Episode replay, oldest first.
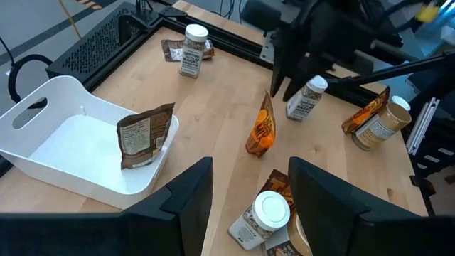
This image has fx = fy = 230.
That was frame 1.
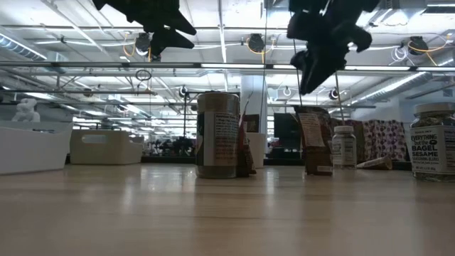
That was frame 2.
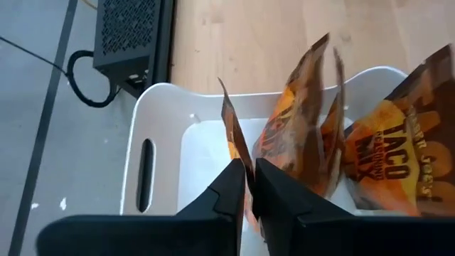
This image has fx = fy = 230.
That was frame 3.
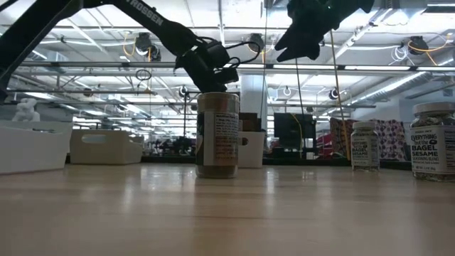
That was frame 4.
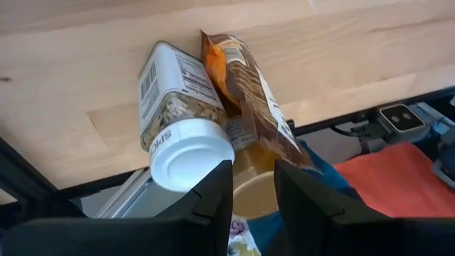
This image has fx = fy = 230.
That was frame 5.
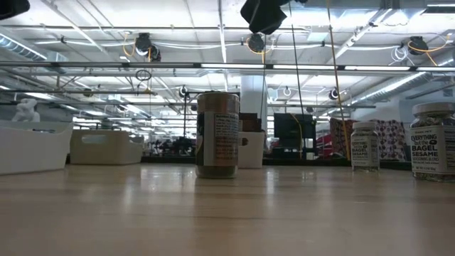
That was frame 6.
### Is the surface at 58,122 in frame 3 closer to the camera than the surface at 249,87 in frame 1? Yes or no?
No.

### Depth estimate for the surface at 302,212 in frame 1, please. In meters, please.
0.090 m.

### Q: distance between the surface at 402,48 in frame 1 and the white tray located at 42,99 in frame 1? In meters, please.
1.051 m.

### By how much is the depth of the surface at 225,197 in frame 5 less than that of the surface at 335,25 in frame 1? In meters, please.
0.159 m.

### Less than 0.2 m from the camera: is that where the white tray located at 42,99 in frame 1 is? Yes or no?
No.

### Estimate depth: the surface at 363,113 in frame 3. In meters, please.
0.199 m.

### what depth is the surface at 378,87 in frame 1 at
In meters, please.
0.740 m.

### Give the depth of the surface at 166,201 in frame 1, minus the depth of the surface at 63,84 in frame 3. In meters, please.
-1.317 m.

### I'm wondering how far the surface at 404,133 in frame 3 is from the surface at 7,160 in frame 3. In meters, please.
1.803 m.

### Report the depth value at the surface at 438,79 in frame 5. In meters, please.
0.321 m.

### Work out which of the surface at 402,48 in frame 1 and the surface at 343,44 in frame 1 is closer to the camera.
The surface at 343,44 in frame 1.

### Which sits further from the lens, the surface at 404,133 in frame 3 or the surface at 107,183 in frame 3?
The surface at 107,183 in frame 3.

